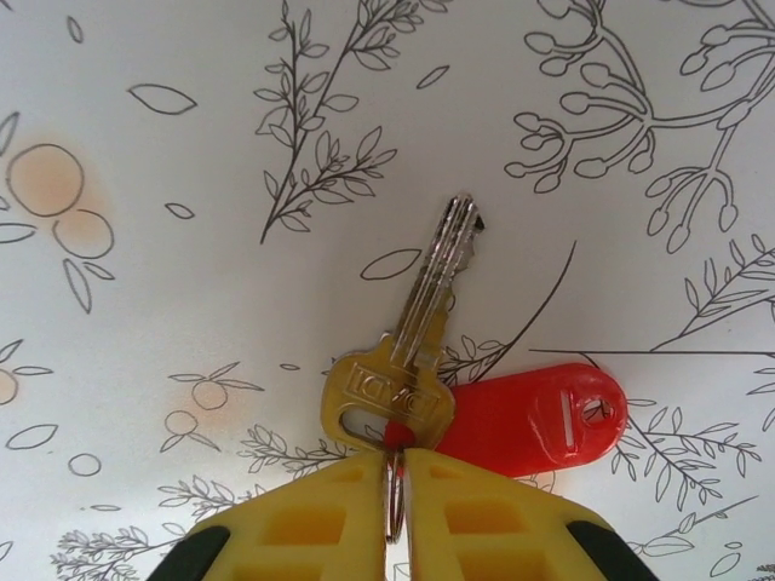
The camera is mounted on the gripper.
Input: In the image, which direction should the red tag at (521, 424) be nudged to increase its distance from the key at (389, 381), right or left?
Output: Right.
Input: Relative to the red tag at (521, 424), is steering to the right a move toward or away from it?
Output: Toward.
